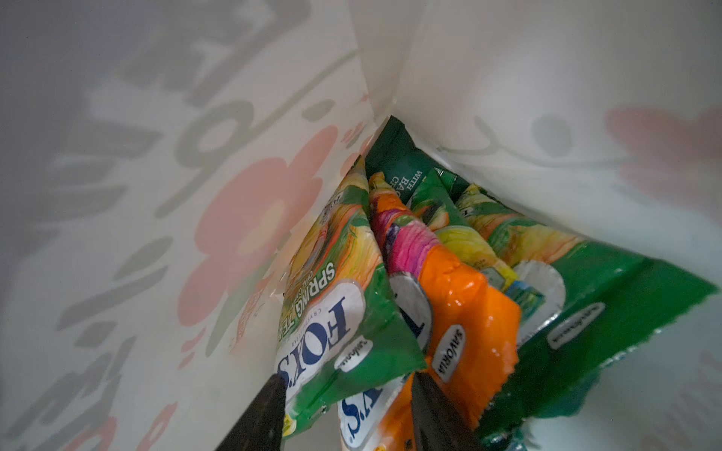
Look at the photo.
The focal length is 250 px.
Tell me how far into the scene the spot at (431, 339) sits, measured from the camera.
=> 11.4 cm
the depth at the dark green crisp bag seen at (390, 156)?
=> 20.6 cm
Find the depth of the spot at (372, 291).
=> 12.2 cm
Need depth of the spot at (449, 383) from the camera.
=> 10.5 cm
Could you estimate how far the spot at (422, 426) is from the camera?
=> 7.9 cm
